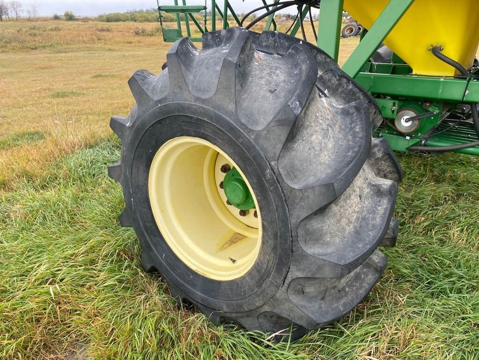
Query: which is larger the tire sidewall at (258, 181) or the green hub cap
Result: It's the tire sidewall.
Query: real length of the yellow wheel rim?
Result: Somewhere around 0.76m.
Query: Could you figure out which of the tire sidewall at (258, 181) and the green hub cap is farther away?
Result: That would be the green hub cap.
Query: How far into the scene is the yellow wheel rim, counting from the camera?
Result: Somewhere near 2.80m.
